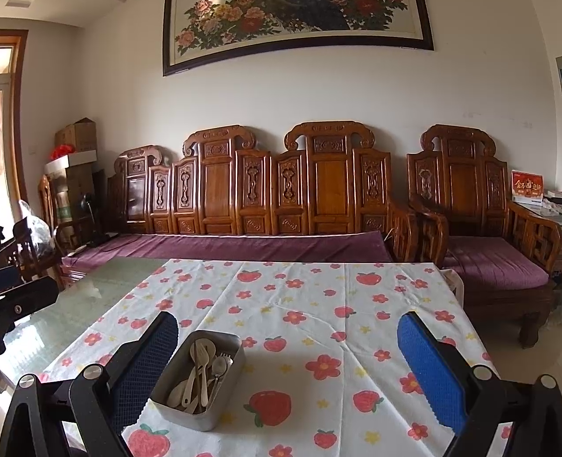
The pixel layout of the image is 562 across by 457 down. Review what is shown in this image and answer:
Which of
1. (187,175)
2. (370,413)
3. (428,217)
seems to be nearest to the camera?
(370,413)

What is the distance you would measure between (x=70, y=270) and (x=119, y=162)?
36.58 inches

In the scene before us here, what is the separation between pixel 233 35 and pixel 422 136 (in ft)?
4.408

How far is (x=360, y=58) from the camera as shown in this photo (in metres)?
1.337

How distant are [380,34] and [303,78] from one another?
56.9cm

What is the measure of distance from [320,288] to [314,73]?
1.290 metres

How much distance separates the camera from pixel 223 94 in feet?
5.197

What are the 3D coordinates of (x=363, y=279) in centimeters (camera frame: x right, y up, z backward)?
(25.1, -15.4, -79.2)

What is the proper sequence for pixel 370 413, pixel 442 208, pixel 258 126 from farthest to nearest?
pixel 258 126, pixel 442 208, pixel 370 413

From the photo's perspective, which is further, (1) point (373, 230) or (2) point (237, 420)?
(1) point (373, 230)

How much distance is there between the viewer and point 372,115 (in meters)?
1.428

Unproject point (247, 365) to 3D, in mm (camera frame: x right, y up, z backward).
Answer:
(-69, -275, -494)

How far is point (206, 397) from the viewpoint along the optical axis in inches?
15.56

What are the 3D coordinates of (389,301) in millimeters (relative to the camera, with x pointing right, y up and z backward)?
(291, -192, -667)

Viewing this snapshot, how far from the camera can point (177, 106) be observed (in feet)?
5.484

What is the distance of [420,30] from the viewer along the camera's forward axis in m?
1.164

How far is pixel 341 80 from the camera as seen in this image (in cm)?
140.7

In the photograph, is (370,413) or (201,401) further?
(201,401)

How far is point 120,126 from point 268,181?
136.2 cm

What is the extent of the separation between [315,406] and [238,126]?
5.109ft

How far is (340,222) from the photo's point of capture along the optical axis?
59.59 inches

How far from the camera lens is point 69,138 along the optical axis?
1677 millimetres

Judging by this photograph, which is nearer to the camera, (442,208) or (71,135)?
(442,208)
